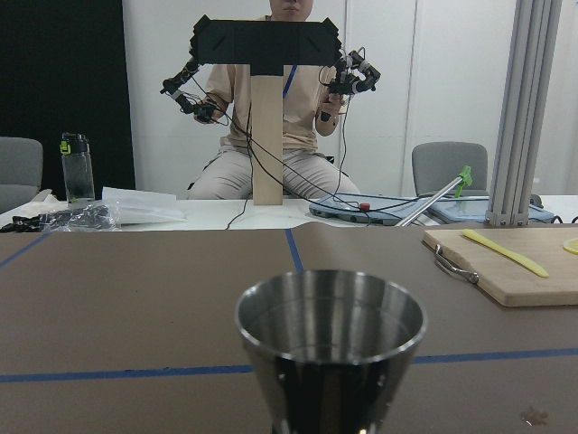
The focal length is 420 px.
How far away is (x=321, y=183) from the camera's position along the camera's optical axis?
157.9 cm

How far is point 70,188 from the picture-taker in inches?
43.73

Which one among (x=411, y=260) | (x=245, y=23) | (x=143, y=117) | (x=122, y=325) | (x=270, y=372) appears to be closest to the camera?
(x=270, y=372)

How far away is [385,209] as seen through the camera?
117.7 centimetres

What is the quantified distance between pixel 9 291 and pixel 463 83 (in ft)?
9.047

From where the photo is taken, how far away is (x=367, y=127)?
264.6 centimetres

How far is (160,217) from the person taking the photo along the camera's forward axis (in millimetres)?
1122

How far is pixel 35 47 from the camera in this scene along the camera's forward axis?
219.1 centimetres

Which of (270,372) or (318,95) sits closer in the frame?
(270,372)

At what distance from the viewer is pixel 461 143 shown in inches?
84.93

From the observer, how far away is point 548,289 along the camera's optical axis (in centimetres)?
46.3

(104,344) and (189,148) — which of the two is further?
(189,148)

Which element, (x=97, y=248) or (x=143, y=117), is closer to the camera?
(x=97, y=248)

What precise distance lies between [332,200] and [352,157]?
147.8cm

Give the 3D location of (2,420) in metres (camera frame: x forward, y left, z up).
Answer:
(0.290, 0.200, -0.141)

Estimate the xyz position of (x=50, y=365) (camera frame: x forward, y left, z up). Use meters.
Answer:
(0.353, 0.202, -0.123)

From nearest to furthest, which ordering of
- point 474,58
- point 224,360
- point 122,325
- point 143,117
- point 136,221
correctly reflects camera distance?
point 224,360, point 122,325, point 136,221, point 143,117, point 474,58

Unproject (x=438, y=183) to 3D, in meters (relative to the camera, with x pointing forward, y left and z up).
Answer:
(2.154, -0.764, 0.181)

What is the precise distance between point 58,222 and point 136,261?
1.519 ft

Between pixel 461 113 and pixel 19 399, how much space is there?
9.338 feet

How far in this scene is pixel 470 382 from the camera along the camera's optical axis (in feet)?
1.098

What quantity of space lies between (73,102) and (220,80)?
1.033 meters

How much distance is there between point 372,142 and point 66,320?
2.448m
